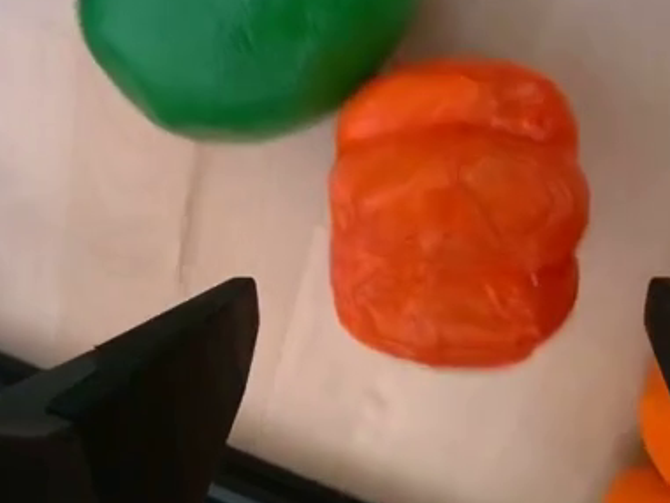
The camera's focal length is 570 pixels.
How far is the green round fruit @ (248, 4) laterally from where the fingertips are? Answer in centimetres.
Probably 4.1 cm left.
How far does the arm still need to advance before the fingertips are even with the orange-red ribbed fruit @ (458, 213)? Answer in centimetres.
0.9 cm from the fingertips.
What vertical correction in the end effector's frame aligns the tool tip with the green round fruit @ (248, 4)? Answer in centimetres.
You'd move 5.5 cm up.
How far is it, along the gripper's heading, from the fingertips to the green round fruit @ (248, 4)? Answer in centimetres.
Looks like 2.3 cm.
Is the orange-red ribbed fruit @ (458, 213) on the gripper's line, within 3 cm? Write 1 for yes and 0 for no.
1
